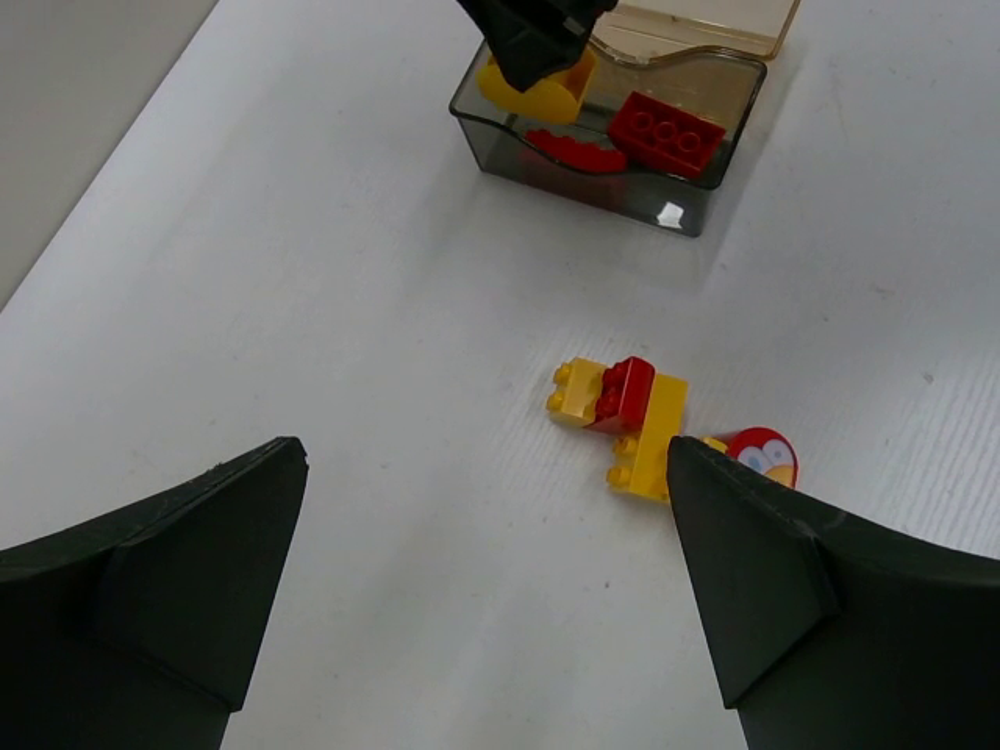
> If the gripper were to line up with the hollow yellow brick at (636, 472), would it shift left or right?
right
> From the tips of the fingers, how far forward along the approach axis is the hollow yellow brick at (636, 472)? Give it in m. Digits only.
0.077
